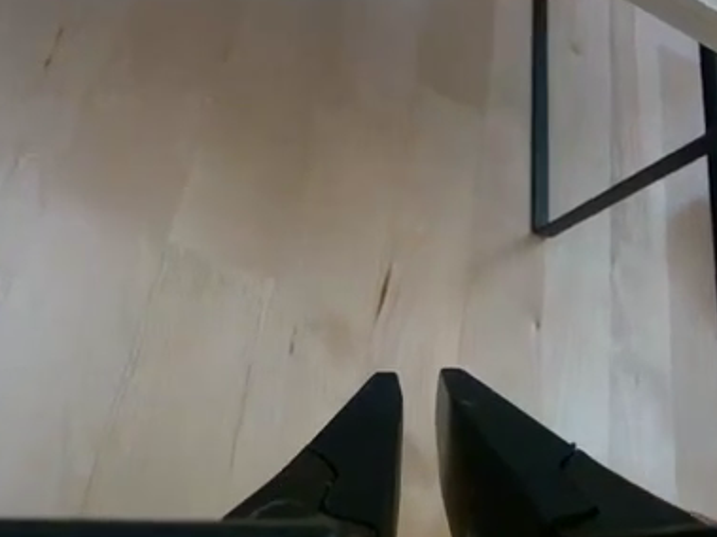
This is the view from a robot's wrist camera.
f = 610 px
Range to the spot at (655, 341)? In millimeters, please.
356 mm
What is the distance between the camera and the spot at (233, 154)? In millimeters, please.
273 mm
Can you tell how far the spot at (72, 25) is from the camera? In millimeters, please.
259 mm
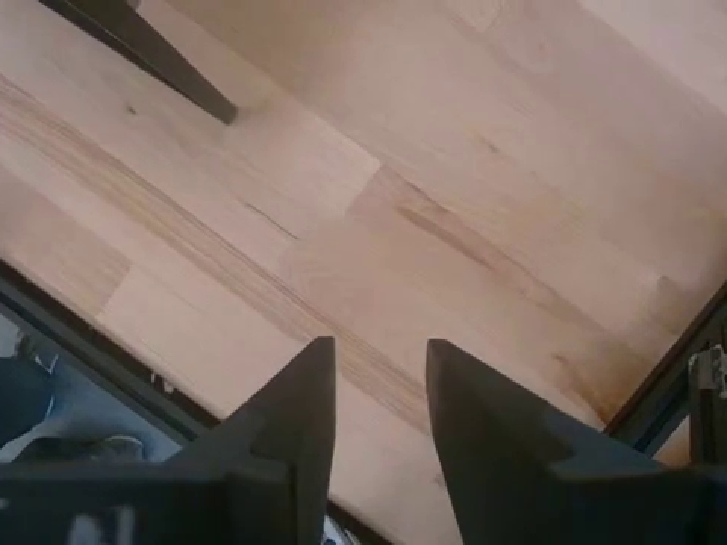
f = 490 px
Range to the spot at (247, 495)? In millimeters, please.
34 mm
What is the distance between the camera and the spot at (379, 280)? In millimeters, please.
304 mm
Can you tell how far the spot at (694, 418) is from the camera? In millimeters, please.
267 mm
